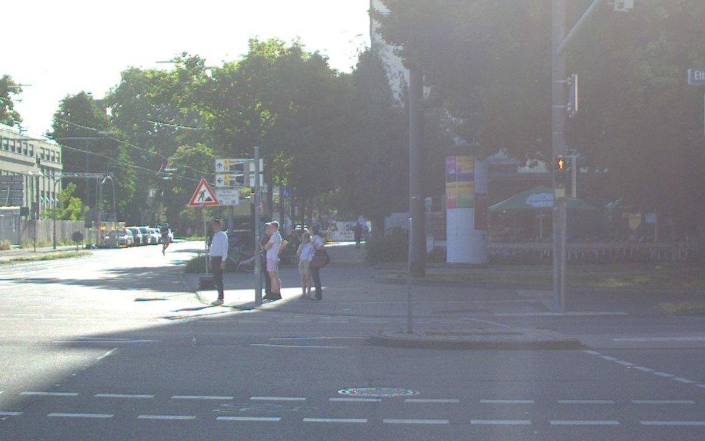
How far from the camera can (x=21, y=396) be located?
1792 centimetres

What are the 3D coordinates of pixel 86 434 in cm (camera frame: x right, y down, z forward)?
(-200, 160, 1511)

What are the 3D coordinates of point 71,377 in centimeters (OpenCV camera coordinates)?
(-282, 156, 2016)

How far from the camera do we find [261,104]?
7683 cm

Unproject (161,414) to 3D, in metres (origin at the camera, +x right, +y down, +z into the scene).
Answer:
(-1.59, 1.60, 16.64)

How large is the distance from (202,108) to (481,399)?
61.7 m

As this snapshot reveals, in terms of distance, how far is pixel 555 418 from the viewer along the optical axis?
16.8 meters

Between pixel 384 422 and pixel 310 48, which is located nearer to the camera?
pixel 384 422

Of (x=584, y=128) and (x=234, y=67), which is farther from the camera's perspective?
(x=234, y=67)

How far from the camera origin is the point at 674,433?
15.7 m

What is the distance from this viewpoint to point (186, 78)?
260ft

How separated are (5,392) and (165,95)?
61275 mm

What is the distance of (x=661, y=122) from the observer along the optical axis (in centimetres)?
4670

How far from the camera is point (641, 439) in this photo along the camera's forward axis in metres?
15.3

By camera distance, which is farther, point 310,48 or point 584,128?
point 310,48

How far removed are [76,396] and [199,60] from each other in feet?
201

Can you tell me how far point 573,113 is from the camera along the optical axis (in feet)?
133

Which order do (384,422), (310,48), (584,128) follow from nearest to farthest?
(384,422) → (584,128) → (310,48)

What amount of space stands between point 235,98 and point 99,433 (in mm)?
61715

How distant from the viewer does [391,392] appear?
19054 mm

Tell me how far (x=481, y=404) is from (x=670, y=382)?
286 centimetres

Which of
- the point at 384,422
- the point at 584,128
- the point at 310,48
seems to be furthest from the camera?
the point at 310,48

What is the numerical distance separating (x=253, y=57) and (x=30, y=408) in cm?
6297
